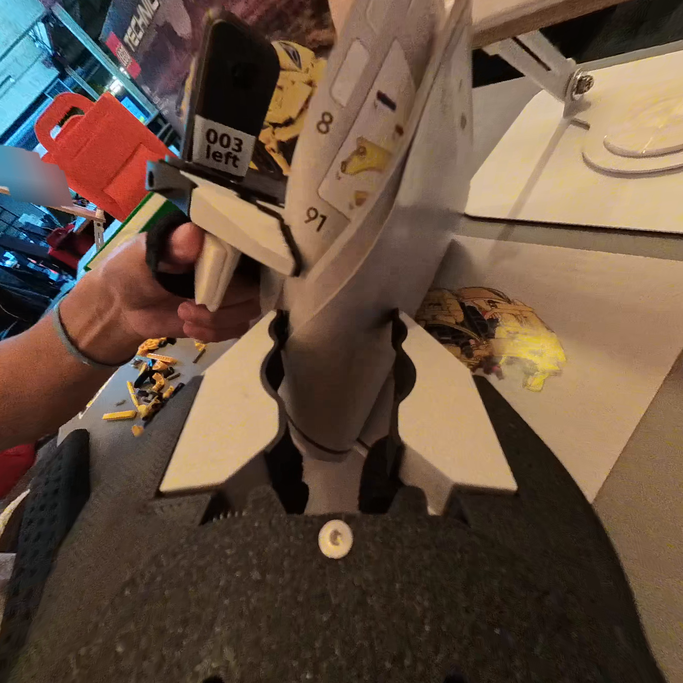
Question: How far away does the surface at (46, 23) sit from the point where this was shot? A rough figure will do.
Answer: About 424 centimeters

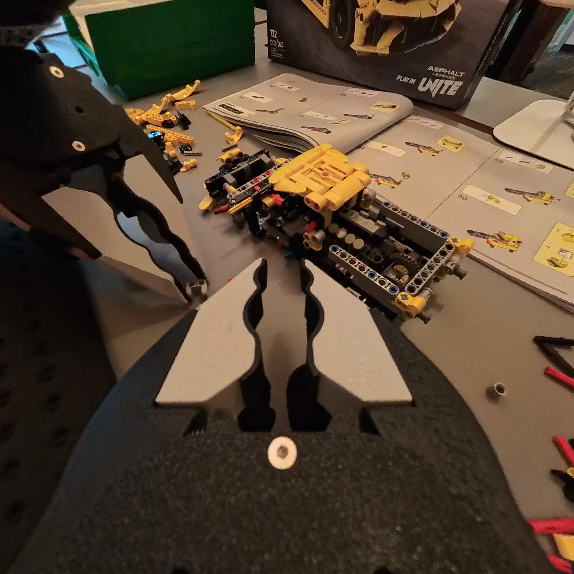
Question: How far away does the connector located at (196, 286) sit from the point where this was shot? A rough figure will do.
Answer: About 20 centimeters

